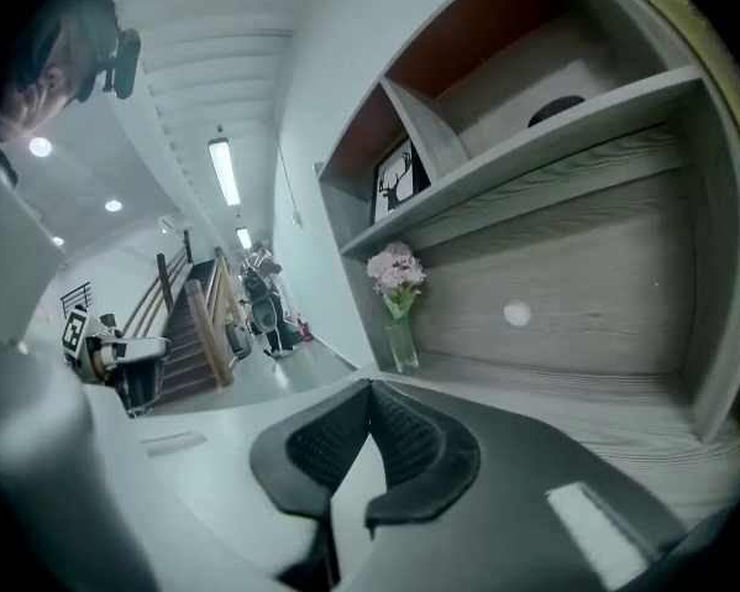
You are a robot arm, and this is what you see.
Seen from the camera, point column 462, row 263 lies at a depth of 13.8 inches.
Seen from the camera, point column 518, row 156 lies at a depth of 5.2 inches.
Seen from the camera, point column 538, row 232 lies at a depth of 8.6 inches.
